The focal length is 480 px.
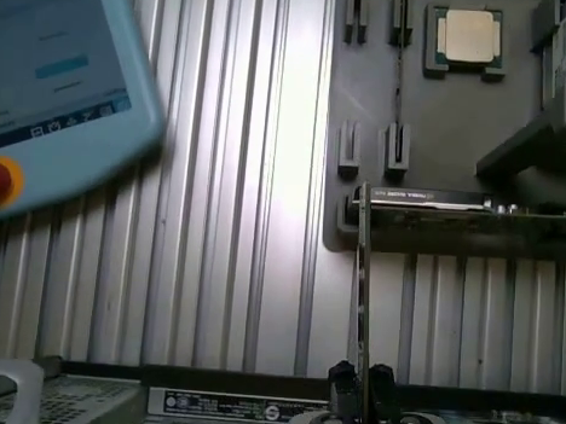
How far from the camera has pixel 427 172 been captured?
36.2cm

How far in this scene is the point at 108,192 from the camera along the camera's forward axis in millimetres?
387

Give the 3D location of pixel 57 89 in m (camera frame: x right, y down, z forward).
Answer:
(-0.162, -0.088, 0.364)

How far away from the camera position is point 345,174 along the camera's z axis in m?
0.365

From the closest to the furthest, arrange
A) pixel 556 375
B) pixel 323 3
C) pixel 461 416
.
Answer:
pixel 461 416
pixel 556 375
pixel 323 3

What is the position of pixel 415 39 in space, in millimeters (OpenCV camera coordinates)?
(106, -138, 382)

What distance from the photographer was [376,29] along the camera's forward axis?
38.7 centimetres

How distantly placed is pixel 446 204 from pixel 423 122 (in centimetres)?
10.5

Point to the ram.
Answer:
(362, 280)

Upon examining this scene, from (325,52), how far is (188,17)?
0.117 metres

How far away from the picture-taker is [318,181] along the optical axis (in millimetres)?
378

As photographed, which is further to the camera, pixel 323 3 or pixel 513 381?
pixel 323 3

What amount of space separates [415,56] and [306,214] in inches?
6.04

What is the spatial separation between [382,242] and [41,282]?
0.263 meters

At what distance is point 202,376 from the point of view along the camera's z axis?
34.6 centimetres

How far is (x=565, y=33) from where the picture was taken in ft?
1.086

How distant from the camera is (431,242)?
353 mm

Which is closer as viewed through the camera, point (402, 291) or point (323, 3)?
point (402, 291)
